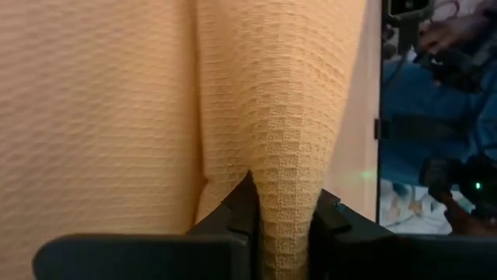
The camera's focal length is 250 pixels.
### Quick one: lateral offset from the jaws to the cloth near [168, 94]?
left 4.5 centimeters

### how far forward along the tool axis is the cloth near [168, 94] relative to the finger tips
0.9 centimeters

